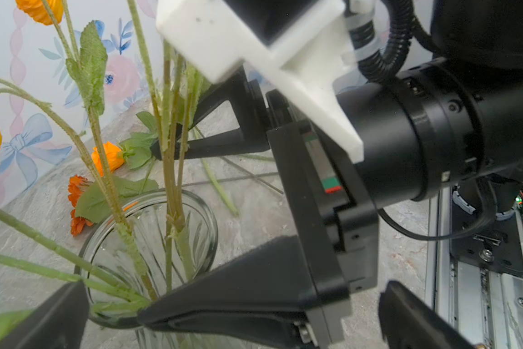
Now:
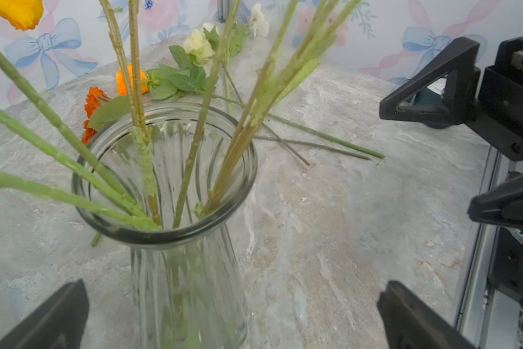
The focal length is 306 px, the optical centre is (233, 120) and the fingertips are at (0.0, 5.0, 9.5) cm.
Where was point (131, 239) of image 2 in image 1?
[131, 324]
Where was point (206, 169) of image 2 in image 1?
[184, 236]
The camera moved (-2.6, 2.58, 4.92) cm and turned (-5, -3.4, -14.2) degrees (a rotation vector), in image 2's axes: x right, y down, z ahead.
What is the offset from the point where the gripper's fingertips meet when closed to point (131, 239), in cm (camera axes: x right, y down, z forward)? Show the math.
Same point in image 1: (131, 324)
Lens distortion: small, but non-square pixels can throw off triangulation
Depth ~ 13.2 cm
Right of the camera ~ -4.4 cm
Down from the camera ~ 4.8 cm
Offset = (right, down, depth) - fingertips = (-4.4, 4.8, 13.2) - (0.0, 5.0, 9.5) = (-4.4, -0.2, 3.7) cm
Between the fingers? no
